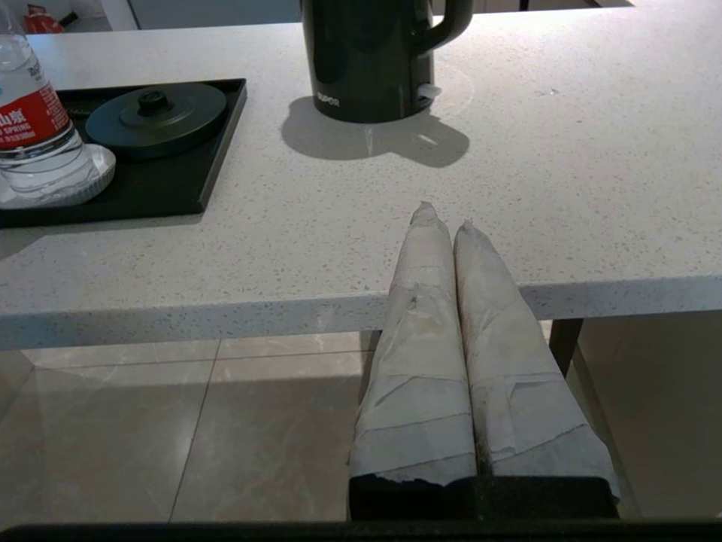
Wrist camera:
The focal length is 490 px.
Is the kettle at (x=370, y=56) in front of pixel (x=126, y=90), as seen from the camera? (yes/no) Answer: yes
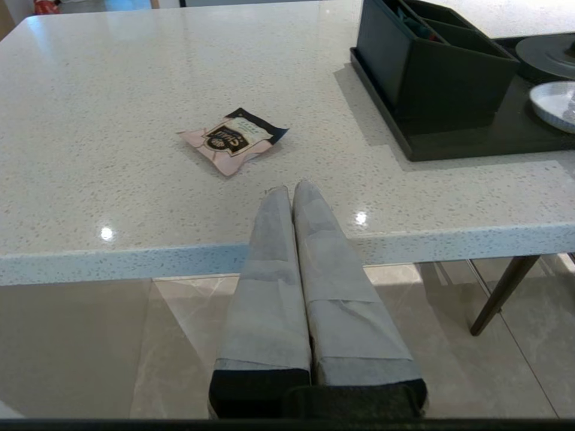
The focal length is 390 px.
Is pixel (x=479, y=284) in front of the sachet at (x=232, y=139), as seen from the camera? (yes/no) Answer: no
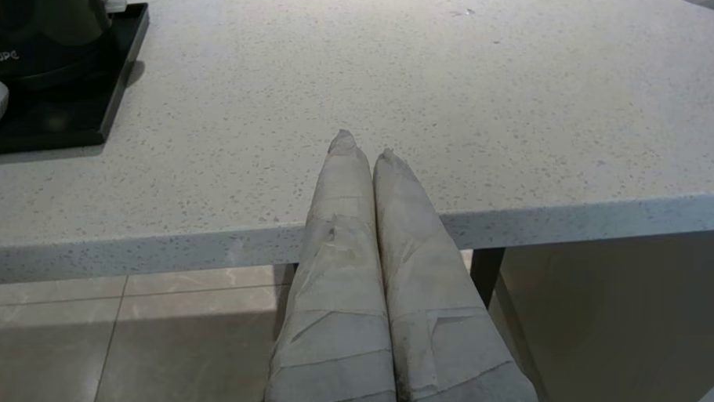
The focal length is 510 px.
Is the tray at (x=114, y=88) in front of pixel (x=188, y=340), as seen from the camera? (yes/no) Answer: yes
